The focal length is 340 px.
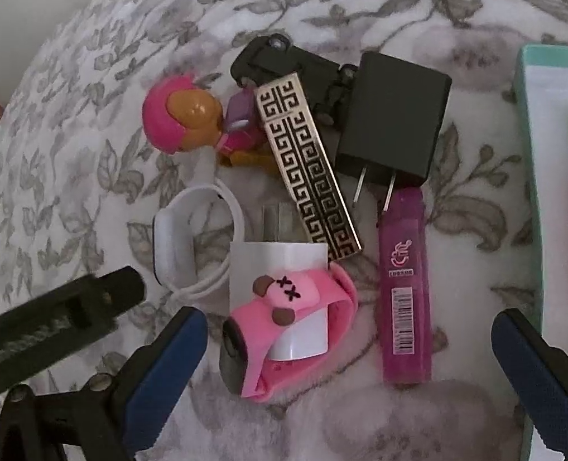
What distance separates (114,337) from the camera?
7.54 inches

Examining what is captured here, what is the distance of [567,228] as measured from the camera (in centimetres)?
10.6

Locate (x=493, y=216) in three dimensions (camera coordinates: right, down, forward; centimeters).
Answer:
(8.7, -0.5, 12.5)

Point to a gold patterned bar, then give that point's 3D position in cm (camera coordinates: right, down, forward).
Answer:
[309, 173], at (1.0, -2.3, 13.4)

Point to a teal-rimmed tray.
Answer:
(537, 171)

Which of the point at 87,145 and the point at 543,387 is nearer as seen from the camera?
the point at 543,387

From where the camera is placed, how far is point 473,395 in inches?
4.31

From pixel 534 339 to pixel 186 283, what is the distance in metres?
0.14

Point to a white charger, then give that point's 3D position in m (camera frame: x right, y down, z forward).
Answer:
(284, 256), at (0.000, 0.008, 0.111)

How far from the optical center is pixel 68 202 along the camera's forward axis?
25.3 centimetres

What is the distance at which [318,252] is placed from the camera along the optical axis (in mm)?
114

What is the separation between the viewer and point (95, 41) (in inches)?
14.01

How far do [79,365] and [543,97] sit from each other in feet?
1.07

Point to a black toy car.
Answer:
[296,67]

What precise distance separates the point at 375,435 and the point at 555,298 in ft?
0.30

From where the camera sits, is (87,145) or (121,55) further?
(121,55)

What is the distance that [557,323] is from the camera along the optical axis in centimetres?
10.0

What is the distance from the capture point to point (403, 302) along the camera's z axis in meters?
0.12

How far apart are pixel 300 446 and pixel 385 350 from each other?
6.1 cm

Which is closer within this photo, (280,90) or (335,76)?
(280,90)

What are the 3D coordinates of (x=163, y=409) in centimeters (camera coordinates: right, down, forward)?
(-3.4, 4.8, 8.0)

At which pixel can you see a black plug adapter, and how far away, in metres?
(393,120), 0.124 metres

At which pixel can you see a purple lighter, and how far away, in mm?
[405, 290], 123 mm
